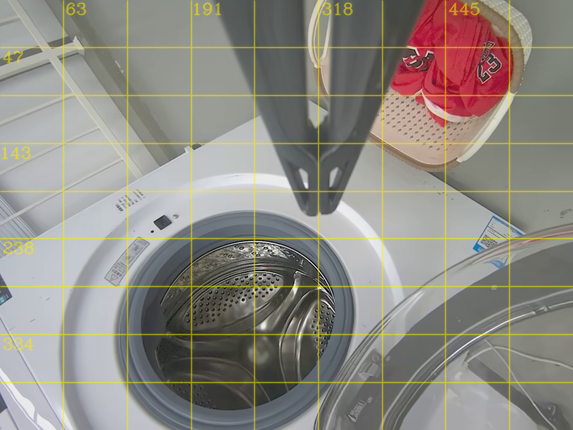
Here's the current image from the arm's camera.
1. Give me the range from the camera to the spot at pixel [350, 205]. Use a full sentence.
Along the camera's viewing axis, the spot at pixel [350, 205] is 0.542 metres out.
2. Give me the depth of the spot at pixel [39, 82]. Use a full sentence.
In this image, the depth of the spot at pixel [39, 82] is roughly 1.592 metres.
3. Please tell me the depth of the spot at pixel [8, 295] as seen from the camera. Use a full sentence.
The range from the camera to the spot at pixel [8, 295] is 0.430 metres.
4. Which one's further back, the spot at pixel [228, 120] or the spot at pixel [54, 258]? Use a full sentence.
Comparing how far the spot at pixel [228, 120] and the spot at pixel [54, 258] are from the camera, the farther is the spot at pixel [228, 120].
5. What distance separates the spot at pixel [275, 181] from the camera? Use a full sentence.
Seen from the camera, the spot at pixel [275, 181] lies at a depth of 0.582 metres.
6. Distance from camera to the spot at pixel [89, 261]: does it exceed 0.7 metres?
No.
